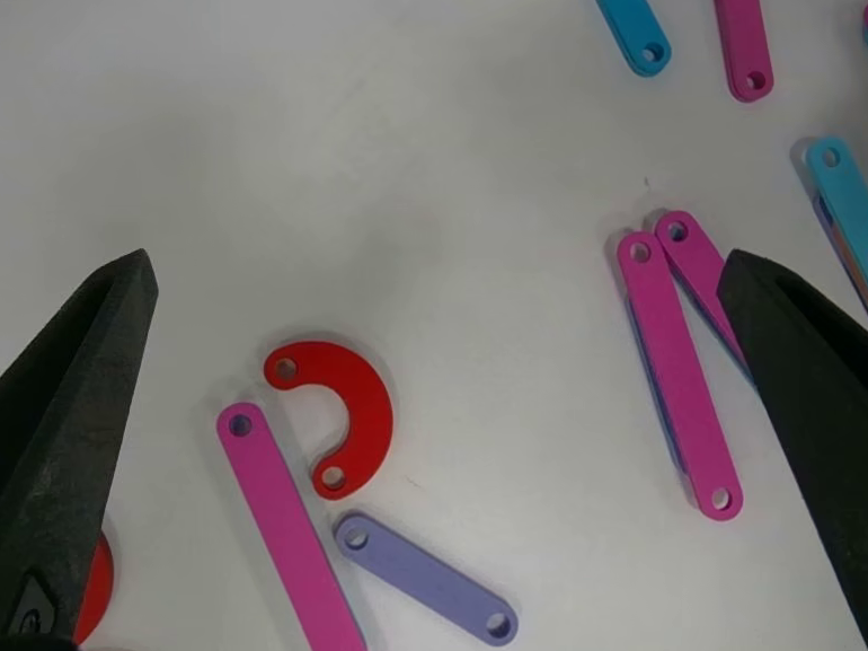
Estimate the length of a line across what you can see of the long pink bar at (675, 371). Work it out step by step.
True size ≈ 13.0 cm
Edge pixels: (631, 234), (724, 520)
Apparent size = sqrt((724 - 631)^2 + (520 - 234)^2) = 301 px
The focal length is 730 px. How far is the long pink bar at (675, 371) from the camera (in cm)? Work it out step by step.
Depth = focal length * true size / apparent size = 730 * 13.0 / 301 = 31.5 cm
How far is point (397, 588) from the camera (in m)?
0.30
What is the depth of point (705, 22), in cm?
34.3
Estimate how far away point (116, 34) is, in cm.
32.4
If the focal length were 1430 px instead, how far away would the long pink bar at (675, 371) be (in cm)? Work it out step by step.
Depth = focal length * true size / apparent size = 1430 * 13.0 / 301 = 61.8 cm
